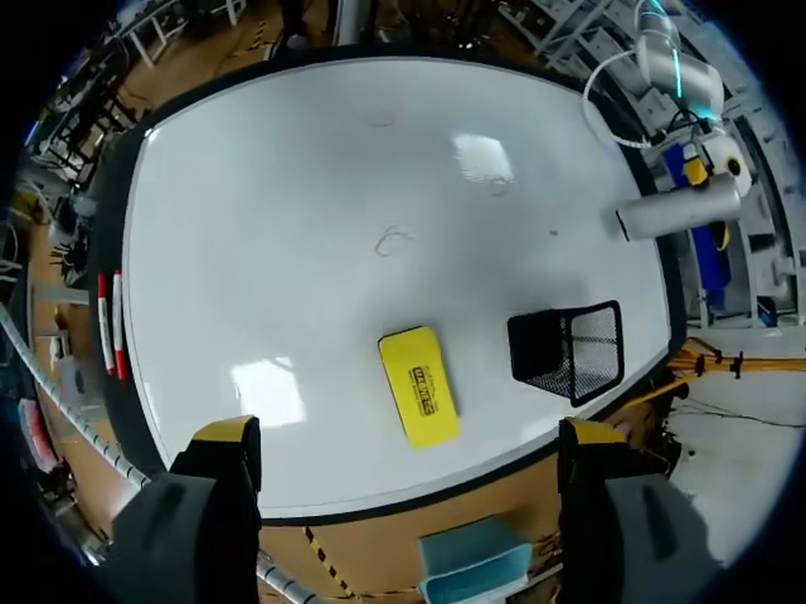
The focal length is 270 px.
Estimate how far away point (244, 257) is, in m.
0.226
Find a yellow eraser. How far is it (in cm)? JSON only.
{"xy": [409, 352], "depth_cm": 22.5}
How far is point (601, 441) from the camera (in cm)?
6.1
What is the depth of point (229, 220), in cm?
22.4
